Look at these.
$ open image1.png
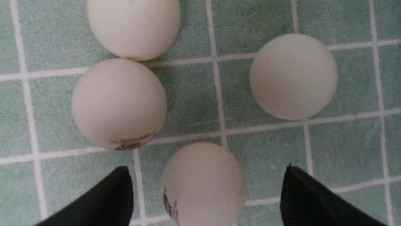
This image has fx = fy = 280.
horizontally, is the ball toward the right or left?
right

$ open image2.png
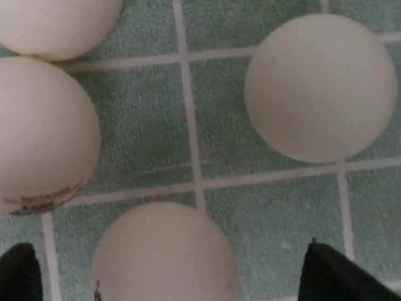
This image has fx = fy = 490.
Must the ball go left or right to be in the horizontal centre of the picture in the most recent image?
left

